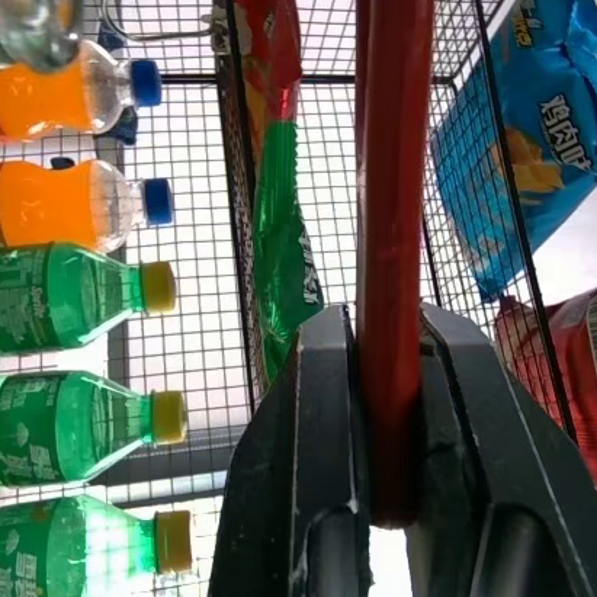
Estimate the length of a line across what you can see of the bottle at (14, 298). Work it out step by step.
True size ~ 5.5 cm
Opposite edges: (10, 249), (20, 353)
Apparent size = sqrt((20 - 10)**2 + (353 - 249)**2) = 104 px
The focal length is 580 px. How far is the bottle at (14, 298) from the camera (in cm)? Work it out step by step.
Depth = focal length * true size / apparent size = 580 * 5.5 / 104 = 30.7 cm
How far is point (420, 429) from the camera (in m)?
0.068
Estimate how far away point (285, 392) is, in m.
0.071
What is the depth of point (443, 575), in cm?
6.3
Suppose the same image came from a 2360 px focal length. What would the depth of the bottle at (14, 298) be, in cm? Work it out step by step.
Depth = focal length * true size / apparent size = 2360 * 5.5 / 104 = 124.8 cm
